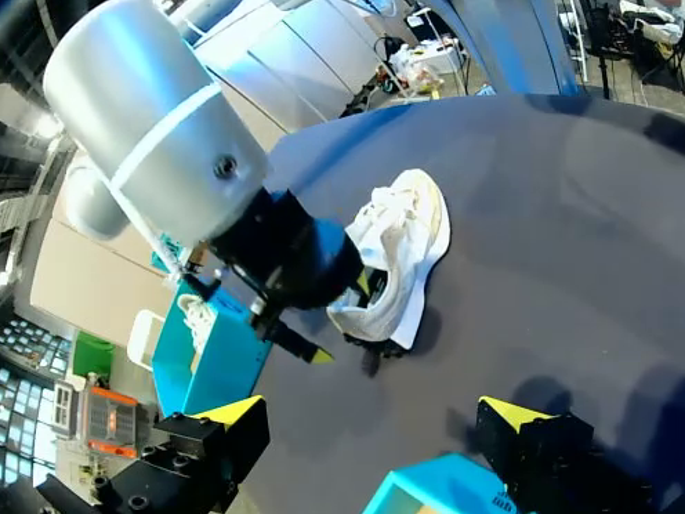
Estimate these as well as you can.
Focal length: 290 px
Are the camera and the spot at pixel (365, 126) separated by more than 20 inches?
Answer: yes
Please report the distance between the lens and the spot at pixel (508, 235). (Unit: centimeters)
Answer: about 35.3 centimeters
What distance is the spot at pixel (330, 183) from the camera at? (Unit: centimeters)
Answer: about 71.0 centimeters
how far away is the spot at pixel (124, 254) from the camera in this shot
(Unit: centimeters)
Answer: about 197.3 centimeters
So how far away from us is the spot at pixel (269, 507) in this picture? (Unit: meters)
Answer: about 0.381 meters
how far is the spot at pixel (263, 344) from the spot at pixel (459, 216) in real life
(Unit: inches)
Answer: about 17.2 inches
